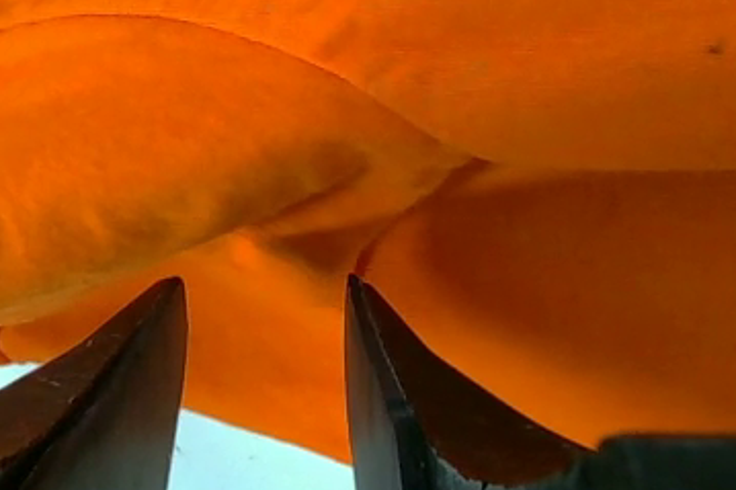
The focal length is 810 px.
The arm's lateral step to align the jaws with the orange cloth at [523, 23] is 4.1 centimeters to the right.
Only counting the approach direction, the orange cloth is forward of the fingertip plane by 1.9 centimeters.
